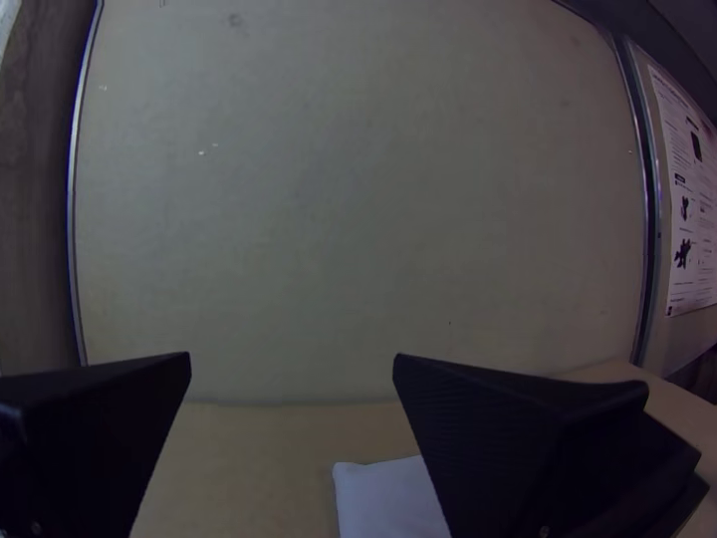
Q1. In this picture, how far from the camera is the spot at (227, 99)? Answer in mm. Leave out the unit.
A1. 535

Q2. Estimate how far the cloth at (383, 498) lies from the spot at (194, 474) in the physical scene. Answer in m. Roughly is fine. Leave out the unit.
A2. 0.24

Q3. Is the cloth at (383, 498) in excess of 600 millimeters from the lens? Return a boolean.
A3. False

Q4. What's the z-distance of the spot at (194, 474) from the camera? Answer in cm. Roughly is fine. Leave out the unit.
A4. 34

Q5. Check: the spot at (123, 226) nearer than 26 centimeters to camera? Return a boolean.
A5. False

